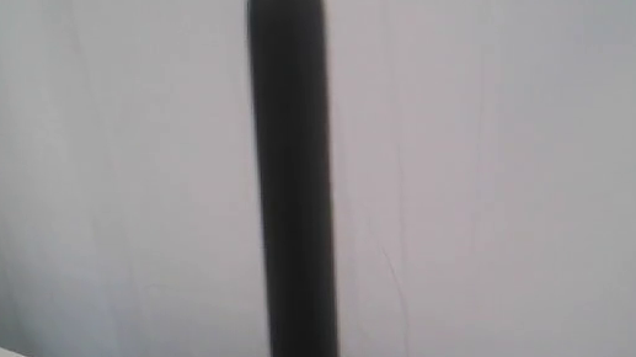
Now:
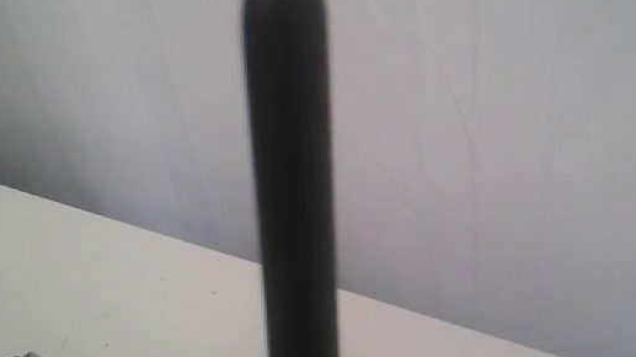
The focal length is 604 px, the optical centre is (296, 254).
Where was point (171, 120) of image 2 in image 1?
[119, 265]
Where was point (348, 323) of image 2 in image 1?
out of view
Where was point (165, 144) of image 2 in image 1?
[111, 289]
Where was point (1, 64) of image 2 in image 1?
out of view
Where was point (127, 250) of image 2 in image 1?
out of view
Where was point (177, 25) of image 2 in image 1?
[131, 177]
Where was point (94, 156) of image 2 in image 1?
[39, 299]
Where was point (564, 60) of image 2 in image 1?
[481, 224]
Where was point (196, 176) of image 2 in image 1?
[139, 322]
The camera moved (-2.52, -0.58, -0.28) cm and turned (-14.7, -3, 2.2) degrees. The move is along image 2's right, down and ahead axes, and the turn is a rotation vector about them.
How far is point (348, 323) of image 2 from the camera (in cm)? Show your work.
Same point in image 1: out of view, so can't triangulate
Estimated depth ≈ 44.9 cm
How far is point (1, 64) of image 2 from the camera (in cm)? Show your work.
Same point in image 1: out of view, so can't triangulate
Estimated depth ≈ 79.0 cm
